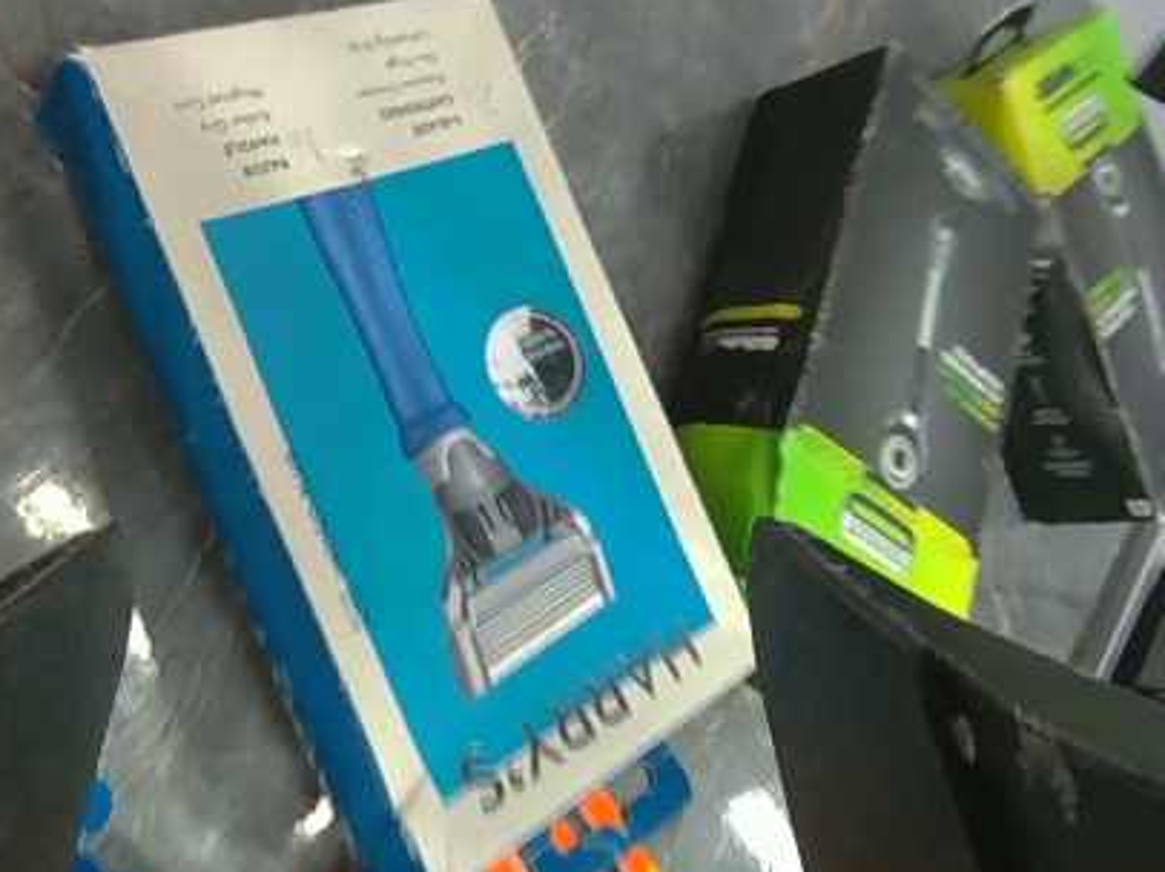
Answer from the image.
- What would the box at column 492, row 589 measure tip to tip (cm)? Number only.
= 18.6
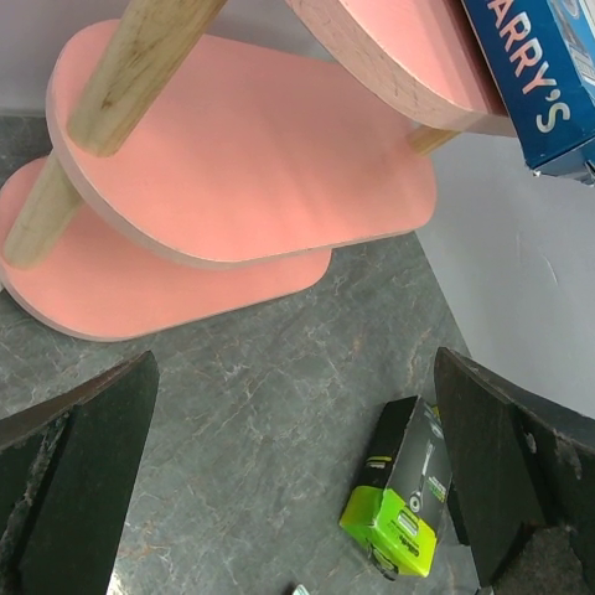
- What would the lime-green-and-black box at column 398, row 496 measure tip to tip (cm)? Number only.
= 20.1
